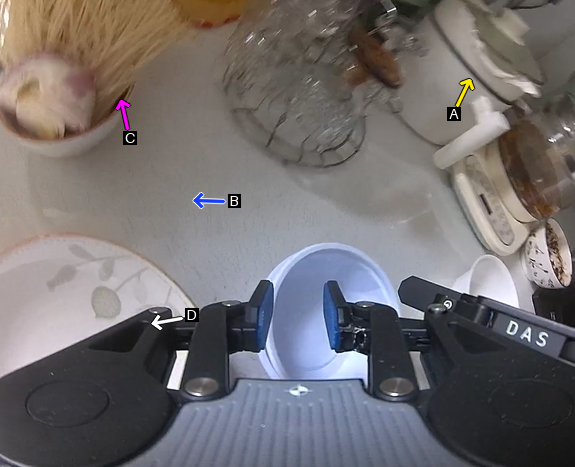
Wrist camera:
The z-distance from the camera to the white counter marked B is 27cm.
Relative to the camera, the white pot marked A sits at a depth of 32cm.
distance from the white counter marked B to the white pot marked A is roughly 33cm
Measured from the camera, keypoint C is 20cm away.
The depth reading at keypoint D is 9cm.
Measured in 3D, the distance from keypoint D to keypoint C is 18cm.
